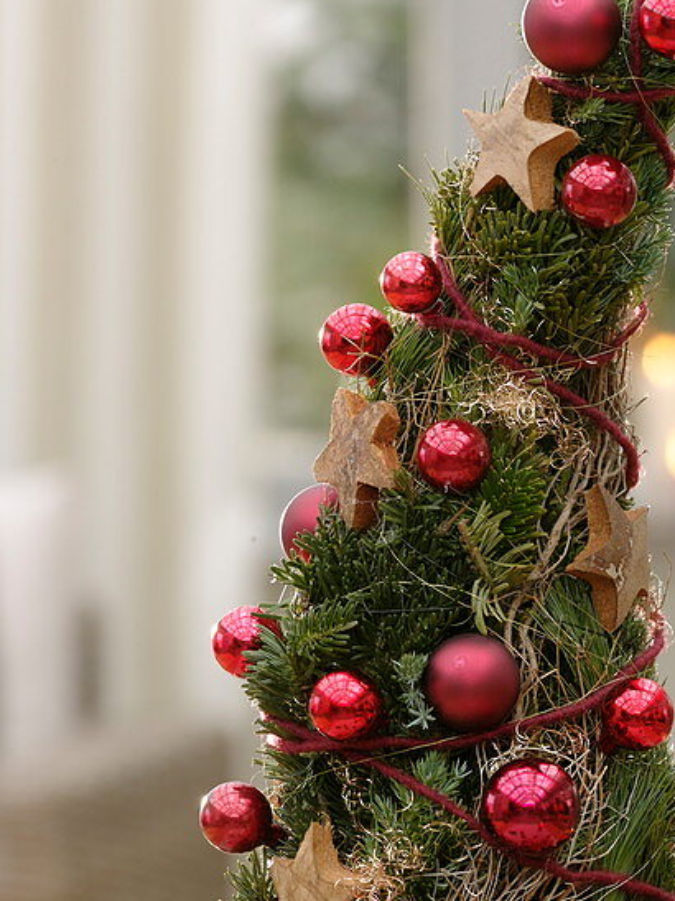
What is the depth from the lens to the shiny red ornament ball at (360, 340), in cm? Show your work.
Edges: (319, 340), (391, 340)
Real size parallel to the image plane ≈ 3.0 cm
Size in the image = 391 - 319 = 72 px
Focal length ≈ 5040 px
Depth = focal length × real size / size in the image = 5040 × 3.0 / 72 = 210.0 cm
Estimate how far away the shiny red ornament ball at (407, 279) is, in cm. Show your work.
Edges: (411, 250), (411, 315)
Real size parallel to the image plane ≈ 2.7 cm
Size in the image = 315 - 250 = 65 px
Depth = focal length × real size / size in the image = 5040 × 2.7 / 65 = 209.4 cm
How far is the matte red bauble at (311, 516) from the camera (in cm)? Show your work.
Edges: (332, 488), (283, 554)
Real size parallel to the image plane ≈ 3.5 cm
Size in the image = √((332 - 283)² + (554 - 488)²) = 82 px
Depth = focal length × real size / size in the image = 5040 × 3.5 / 82 = 215.1 cm
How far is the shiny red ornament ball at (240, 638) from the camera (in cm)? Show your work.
Edges: (262, 609), (219, 667)
Real size parallel to the image plane ≈ 3.0 cm
Size in the image = √((262 - 219)² + (667 - 609)²) = 72 px
Depth = focal length × real size / size in the image = 5040 × 3.0 / 72 = 210.0 cm
